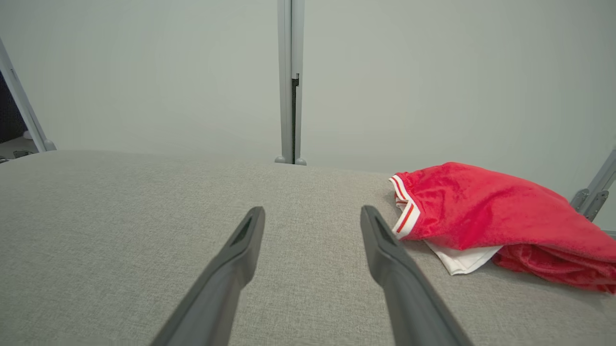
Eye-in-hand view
Input: is the spot at (502,209) further away than 33cm from cam
Output: no
Input: Compare the depth of the spot at (429,210) and the spot at (186,28); which is closer to the camera? Reply in plain English.
Output: Of the spot at (429,210) and the spot at (186,28), the camera is closer to the spot at (429,210).
Input: For this image, determine the depth of the spot at (224,38). No need to be exact. Reply in plain English.
Output: The spot at (224,38) lies at roughly 67cm from the camera.
Input: Tell me the distance from the camera to the spot at (409,116). No need to be exact. Reply in plain English.
Output: The distance between the lens and the spot at (409,116) is 71cm.
Input: Is the spot at (128,49) nearer the camera than the spot at (131,129), or is it the reverse? Reply in plain English.
Output: Between the spot at (128,49) and the spot at (131,129), the lens is nearest to the spot at (128,49).
Input: what's the real distance the spot at (429,210) to the spot at (186,28)
No need to be exact. Reply in plain English.
Output: The straight-line distance between the spot at (429,210) and the spot at (186,28) is 80cm.
